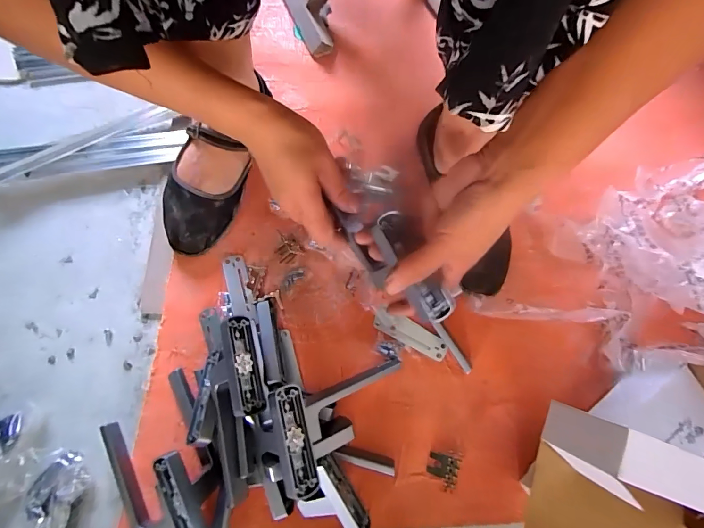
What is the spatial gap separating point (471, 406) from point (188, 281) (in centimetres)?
38.2

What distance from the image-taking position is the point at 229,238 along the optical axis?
0.488m

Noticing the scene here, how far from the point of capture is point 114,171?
1.721ft

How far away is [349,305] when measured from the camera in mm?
473

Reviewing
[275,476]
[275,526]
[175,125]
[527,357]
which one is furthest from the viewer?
[175,125]

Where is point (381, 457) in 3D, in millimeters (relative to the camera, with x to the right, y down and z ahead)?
(34, 224, 431)

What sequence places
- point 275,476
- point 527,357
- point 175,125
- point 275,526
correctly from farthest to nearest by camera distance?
1. point 175,125
2. point 527,357
3. point 275,526
4. point 275,476

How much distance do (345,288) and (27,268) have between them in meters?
0.415

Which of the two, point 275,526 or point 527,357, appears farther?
point 527,357

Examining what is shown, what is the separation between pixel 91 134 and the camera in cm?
53.2

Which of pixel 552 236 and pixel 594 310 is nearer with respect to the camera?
pixel 594 310

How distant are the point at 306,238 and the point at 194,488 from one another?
0.991 feet

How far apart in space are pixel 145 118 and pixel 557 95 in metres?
0.534

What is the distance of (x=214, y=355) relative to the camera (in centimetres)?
43.6

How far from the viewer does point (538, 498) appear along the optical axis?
362mm

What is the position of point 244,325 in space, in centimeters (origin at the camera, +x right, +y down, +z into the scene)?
(-11.4, 6.5, 39.8)

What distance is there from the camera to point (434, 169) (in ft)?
1.517

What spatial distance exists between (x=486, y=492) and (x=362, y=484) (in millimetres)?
141

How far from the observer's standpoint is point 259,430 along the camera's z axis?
383 mm

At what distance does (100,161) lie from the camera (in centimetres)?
52.4

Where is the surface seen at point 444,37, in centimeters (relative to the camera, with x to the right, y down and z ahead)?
(7.4, -18.2, 29.9)

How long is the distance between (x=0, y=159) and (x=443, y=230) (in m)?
0.602
